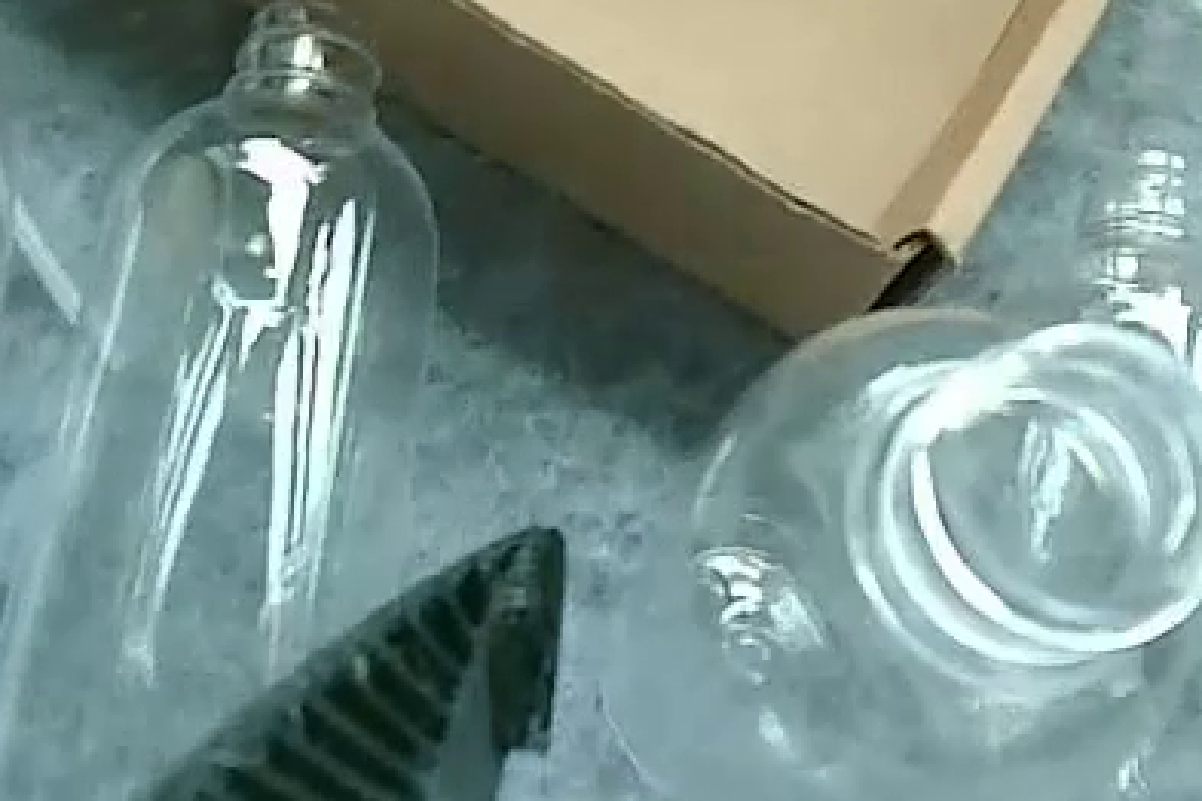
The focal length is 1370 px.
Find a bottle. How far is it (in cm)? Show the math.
Location: (224, 533)
Endpoints: (59, 437), (399, 527)
Span in the image = √((399 − 59)² + (527 − 437)²) = 352 px
Physical span ≈ 4.6 cm
Depth = focal length × physical span ÷ span in the image = 1370 × 4.6 ÷ 352 = 17.9 cm
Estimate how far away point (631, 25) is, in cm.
22.1
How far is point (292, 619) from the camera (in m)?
0.178
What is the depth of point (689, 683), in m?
0.183
